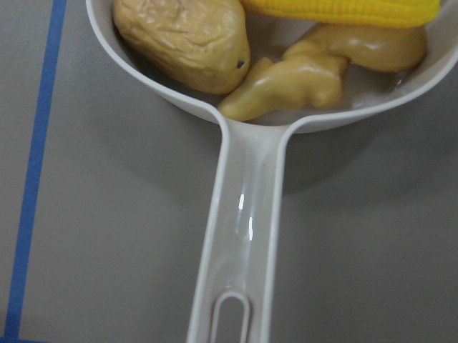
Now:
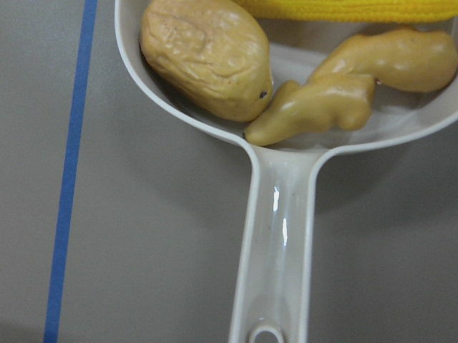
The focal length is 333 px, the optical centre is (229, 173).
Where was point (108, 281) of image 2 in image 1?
[75, 260]
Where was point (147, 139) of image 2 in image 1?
[119, 116]
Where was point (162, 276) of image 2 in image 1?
[132, 255]
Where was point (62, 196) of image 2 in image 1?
[29, 172]
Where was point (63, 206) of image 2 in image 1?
[29, 183]
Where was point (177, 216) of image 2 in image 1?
[149, 193]
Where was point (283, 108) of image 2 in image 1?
[257, 84]
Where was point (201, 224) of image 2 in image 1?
[173, 201]
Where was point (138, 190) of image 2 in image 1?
[109, 167]
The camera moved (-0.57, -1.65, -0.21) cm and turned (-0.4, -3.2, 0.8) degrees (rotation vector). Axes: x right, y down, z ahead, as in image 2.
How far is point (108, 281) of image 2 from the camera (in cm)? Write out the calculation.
Same point in image 1: (75, 260)
Lens distortion: small
Corrected for the turn = (75, 260) rotated by (0.4, 3.2, -0.8) degrees = (98, 257)
Parallax in y = 257 - 281 = -24 px
Pixels from centre = 257 - 173 = 84 px
Depth = (focal length * move down - pixels from centre * move ahead) / parallax = (333 * (-1.65) - 84 * (-0.21)) / (-24) = (-549.45 - (-17.64)) / (-24) = -531.81 / (-24) = 22.2 cm
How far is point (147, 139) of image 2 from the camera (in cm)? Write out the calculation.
Same point in image 1: (119, 116)
Lens distortion: small
Corrected for the turn = (119, 116) rotated by (0.4, 3.2, -0.8) degrees = (138, 116)
Parallax in y = 116 - 139 = -23 px
Pixels from centre = 116 - 173 = -57 px
Depth = (focal length * move down - pixels from centre * move ahead) / parallax = (333 * (-1.65) - (-57) * (-0.21)) / (-23) = (-549.45 - 11.97) / (-23) = -561.42 / (-23) = 24.4 cm
